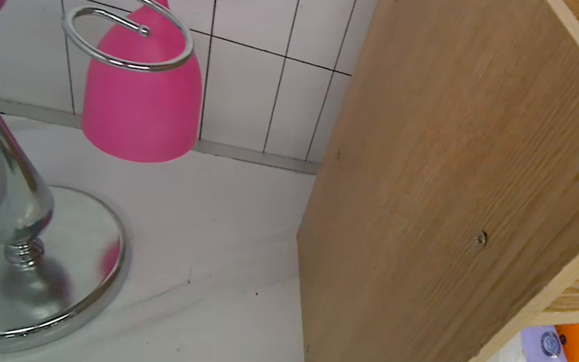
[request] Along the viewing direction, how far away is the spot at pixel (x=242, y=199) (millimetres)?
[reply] 574 mm
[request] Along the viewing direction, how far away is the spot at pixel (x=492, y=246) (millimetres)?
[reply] 166 mm
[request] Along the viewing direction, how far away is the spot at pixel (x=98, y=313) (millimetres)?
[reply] 467 mm
